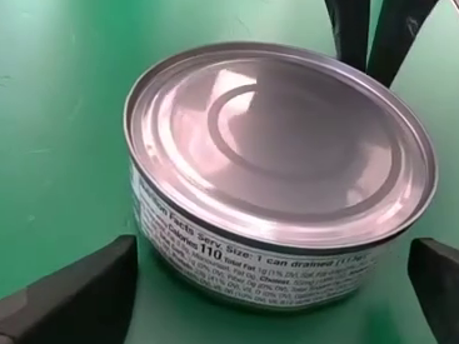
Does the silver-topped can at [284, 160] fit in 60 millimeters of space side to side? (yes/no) no
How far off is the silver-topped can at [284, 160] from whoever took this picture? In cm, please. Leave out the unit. 10.2
